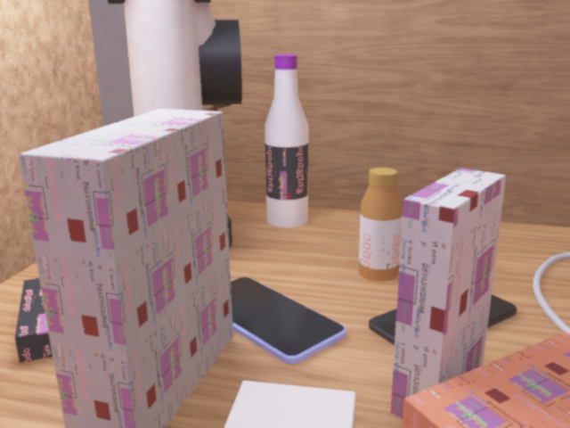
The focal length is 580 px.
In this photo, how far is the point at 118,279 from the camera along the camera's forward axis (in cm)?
34.7

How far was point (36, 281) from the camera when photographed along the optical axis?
1.957 ft

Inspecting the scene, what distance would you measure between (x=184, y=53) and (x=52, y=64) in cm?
28.3

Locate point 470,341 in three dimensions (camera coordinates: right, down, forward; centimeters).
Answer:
(14.3, 9.8, 44.3)

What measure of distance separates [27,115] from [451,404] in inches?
26.25

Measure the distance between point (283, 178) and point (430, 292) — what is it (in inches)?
16.68

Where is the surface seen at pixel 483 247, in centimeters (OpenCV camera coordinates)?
(14.5, 2.4, 42.0)

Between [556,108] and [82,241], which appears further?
[556,108]

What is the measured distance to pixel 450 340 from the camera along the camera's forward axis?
403mm

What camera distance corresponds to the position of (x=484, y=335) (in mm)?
471

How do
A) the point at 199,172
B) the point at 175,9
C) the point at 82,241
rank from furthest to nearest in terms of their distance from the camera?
the point at 175,9 > the point at 199,172 > the point at 82,241

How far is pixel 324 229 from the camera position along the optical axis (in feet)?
2.621

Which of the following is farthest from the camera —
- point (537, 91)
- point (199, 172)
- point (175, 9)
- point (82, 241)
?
point (537, 91)

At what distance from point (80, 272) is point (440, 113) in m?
0.772

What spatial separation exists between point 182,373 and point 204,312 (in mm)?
52

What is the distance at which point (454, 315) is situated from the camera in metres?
0.400

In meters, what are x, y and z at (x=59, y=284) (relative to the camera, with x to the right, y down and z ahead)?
(-0.142, 0.044, 0.362)

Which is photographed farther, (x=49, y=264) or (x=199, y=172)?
(x=199, y=172)

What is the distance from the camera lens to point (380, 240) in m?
0.630

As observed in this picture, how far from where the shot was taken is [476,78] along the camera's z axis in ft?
3.123

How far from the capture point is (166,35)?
2.077 feet

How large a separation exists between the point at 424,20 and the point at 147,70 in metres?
0.512
